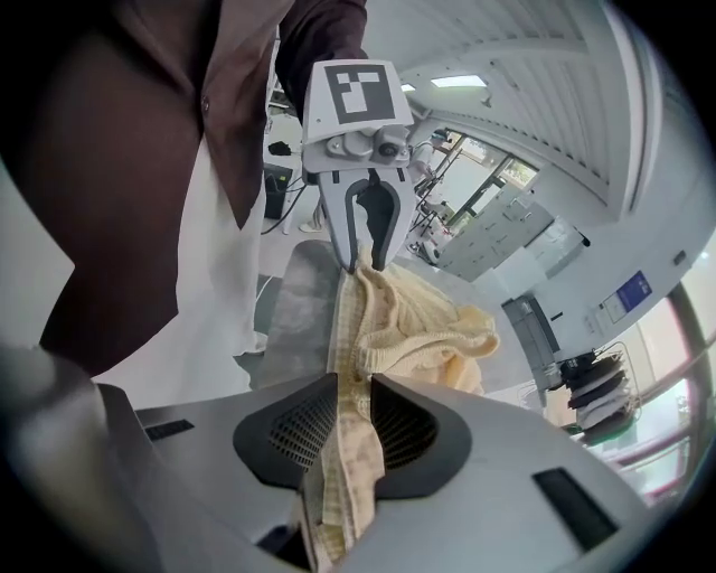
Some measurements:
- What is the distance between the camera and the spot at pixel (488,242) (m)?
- approx. 1.954 meters
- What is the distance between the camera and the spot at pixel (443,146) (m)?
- approx. 3.290 meters
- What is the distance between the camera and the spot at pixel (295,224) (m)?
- approx. 1.710 meters
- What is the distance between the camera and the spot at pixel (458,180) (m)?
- approx. 3.068 meters
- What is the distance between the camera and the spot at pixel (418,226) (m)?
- approx. 3.291 meters
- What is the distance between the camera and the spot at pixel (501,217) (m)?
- approx. 1.764 meters
